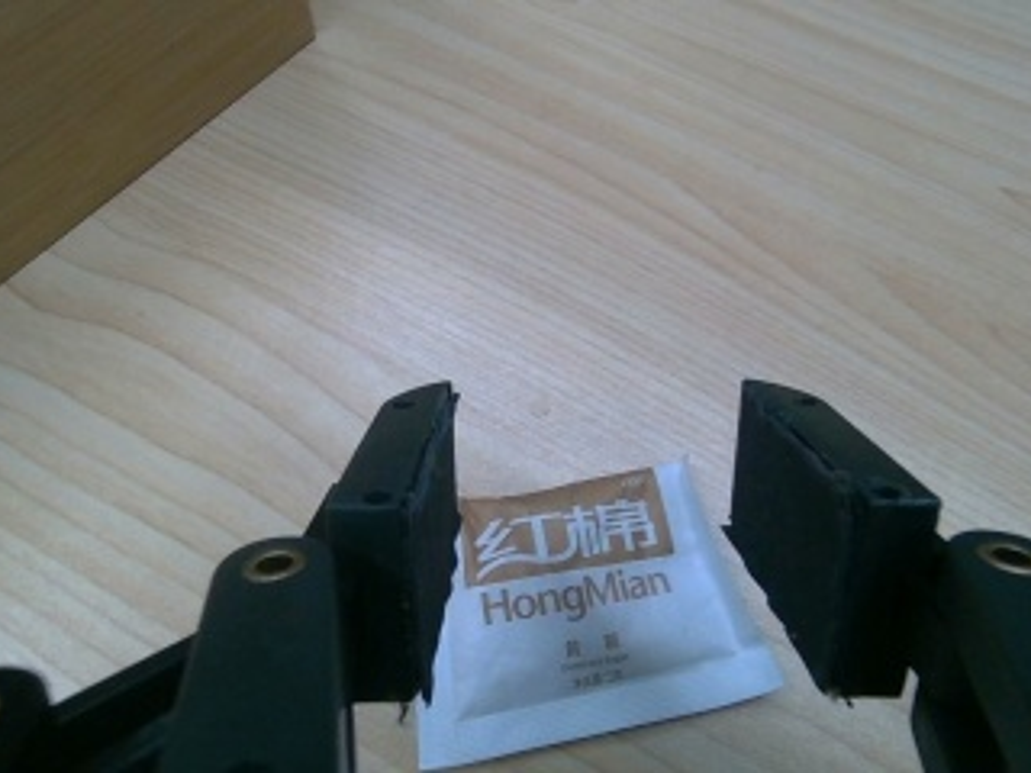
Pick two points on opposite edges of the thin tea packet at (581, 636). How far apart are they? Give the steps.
Real size: about 4.6 cm
Endpoints: (549, 492), (603, 734)
Apparent size = sqrt((603 - 549)^2 + (734 - 492)^2) = 248 px
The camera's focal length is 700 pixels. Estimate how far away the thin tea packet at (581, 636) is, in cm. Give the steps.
Distance = focal length * real size / apparent size = 700 * 4.6 / 248 = 13.0 cm
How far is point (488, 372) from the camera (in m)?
0.17
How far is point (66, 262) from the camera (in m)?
0.17
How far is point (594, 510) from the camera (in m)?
0.14
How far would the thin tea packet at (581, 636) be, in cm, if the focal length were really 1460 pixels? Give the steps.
Distance = focal length * real size / apparent size = 1460 * 4.6 / 248 = 27.1 cm
